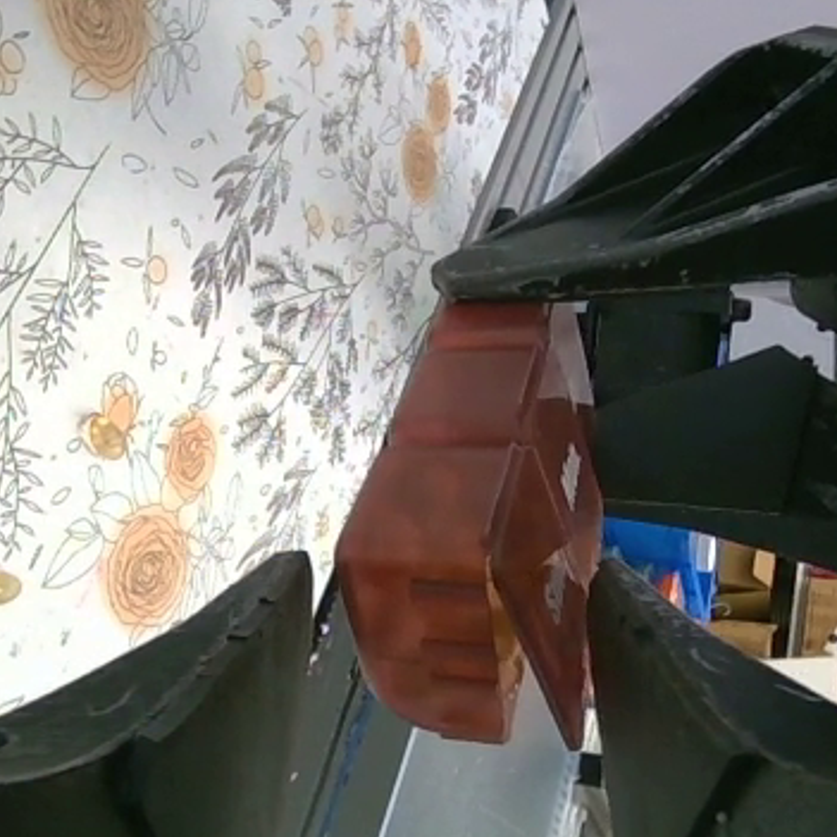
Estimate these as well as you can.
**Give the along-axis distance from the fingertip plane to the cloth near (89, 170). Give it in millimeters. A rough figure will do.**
158 mm

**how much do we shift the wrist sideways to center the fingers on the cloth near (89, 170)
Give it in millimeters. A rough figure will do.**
107 mm to the left

